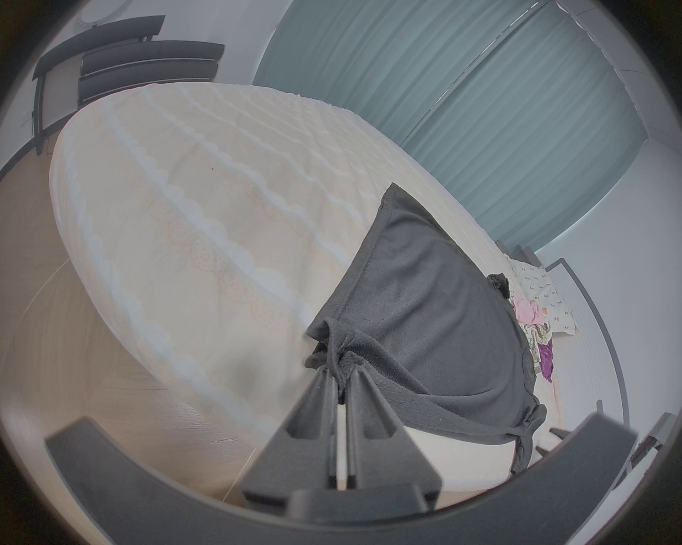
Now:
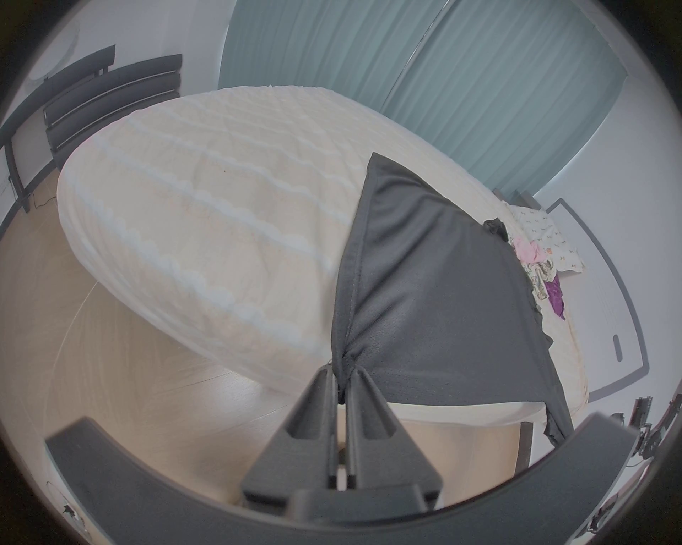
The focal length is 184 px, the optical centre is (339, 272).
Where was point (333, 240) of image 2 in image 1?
[321, 284]
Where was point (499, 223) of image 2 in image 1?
[503, 278]
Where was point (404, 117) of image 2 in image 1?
[423, 155]
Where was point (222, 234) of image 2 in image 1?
[178, 250]
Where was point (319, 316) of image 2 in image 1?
[281, 392]
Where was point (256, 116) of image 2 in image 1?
[273, 119]
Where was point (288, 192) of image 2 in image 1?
[279, 211]
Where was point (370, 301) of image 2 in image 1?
hidden
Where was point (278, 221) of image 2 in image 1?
[255, 247]
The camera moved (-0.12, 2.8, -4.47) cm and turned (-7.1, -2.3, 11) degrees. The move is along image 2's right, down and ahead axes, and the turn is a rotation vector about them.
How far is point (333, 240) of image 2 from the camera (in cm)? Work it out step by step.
In image 1: (321, 284)
Lens distortion: small
Without the rotation = (321, 284) rotated by (7.1, 2.3, -11) degrees = (329, 264)
Parallax in y = 264 - 240 = 24 px
Pixels from centre = 264 - 272 = -8 px
Depth = (focal length · move down - pixels from centre · move ahead) / parallax = (184 · 2.8 - (-8) · (-4.47)) / 24 = (515.2 - 35.76) / 24 = 479.44 / 24 = 20.0 cm
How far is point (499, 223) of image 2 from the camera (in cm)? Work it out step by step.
In image 1: (503, 278)
Lens distortion: too large to triangulate
Depth by eye ≈ 38.8 cm
